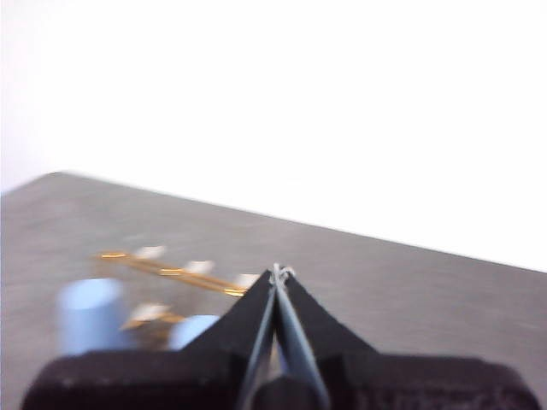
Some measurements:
Compute the depth of pixel 41,299 in camera coordinates. 0.658 m
Which one is more in the foreground, pixel 57,85 or pixel 8,305? pixel 8,305
Work out whether pixel 452,324 or pixel 428,275 is the more distant one. pixel 428,275
How far away does pixel 521,190 sit from the point where this was shot? 0.713 m
What distance is pixel 221,161 from the camera at? 0.920 m
How far is it from pixel 428,275 over to pixel 57,85? 0.989 m
Now find how far pixel 221,161 is from pixel 41,299. 0.458 m
In the actual world, pixel 521,190 is how far from pixel 452,324? 0.288 m
